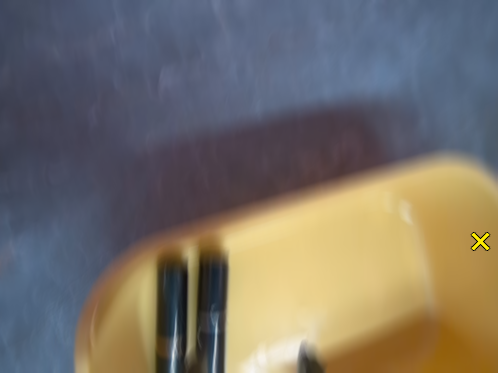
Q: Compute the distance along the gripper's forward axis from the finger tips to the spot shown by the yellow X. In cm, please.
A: roughly 7.9 cm
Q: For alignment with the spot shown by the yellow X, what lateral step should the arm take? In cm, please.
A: right: 14.8 cm
